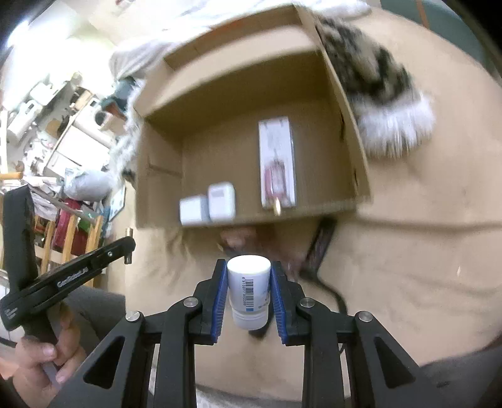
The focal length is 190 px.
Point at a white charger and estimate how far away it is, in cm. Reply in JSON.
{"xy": [222, 193], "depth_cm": 27.3}
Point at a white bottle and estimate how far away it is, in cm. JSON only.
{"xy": [248, 271], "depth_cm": 10.3}
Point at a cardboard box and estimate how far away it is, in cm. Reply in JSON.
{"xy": [262, 65], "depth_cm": 17.4}
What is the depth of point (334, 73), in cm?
13.8
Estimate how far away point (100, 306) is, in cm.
28.7
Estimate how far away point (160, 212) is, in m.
0.275
